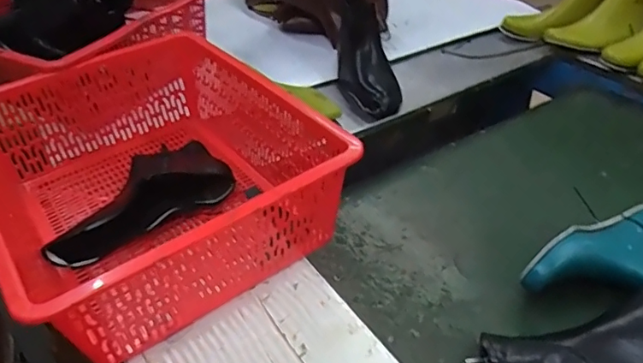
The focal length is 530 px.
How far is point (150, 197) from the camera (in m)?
0.675
